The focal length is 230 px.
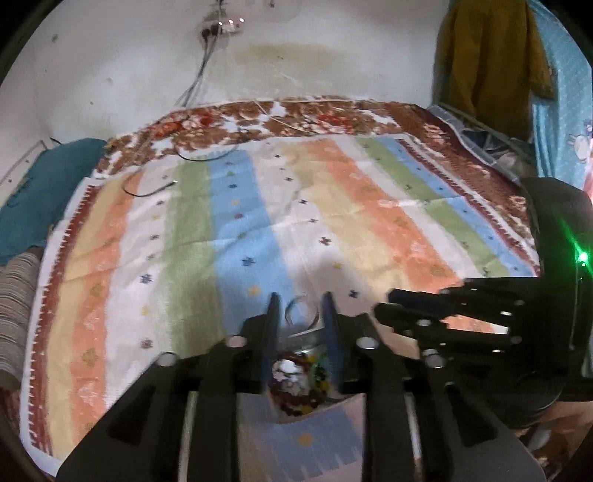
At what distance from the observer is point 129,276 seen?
1.071 feet

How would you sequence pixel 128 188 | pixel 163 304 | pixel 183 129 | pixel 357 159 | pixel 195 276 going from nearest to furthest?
pixel 163 304
pixel 195 276
pixel 128 188
pixel 357 159
pixel 183 129

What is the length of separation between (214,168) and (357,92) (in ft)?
2.700

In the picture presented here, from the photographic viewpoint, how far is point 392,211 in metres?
0.491

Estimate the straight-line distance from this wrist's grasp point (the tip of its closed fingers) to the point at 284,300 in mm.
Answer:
213

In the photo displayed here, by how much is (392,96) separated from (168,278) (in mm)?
1272

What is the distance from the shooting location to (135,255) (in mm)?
364

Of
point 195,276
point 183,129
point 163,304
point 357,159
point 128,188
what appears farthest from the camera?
point 183,129

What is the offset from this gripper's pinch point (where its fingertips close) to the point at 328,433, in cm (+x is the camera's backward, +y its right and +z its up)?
(-6.9, 3.3, -18.9)

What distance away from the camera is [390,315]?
0.147 metres

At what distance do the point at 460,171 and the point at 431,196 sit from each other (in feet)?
1.152

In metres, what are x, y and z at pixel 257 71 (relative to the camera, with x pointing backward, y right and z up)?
(-0.734, -0.179, 0.722)

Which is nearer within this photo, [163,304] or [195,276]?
[163,304]

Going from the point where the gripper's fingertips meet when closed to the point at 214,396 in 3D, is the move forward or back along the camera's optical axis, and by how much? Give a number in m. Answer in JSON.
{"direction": "back", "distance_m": 0.079}

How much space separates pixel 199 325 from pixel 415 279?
0.365 meters

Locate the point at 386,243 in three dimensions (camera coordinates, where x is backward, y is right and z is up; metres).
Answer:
(-0.424, 0.169, 0.002)

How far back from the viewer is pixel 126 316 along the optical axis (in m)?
0.277

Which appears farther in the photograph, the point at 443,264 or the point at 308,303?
the point at 443,264

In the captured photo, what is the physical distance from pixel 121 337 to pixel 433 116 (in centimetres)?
146.1

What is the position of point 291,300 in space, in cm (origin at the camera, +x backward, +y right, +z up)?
(-33.7, -1.3, -8.4)

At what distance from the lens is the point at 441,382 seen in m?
0.052

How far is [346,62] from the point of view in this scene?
787mm

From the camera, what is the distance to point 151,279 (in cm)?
32.8

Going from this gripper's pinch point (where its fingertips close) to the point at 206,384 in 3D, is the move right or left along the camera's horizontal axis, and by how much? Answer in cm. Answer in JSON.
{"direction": "left", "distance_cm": 2.8}

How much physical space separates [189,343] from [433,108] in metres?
1.478

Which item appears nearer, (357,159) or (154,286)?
(154,286)

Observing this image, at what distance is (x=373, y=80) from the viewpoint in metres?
0.878
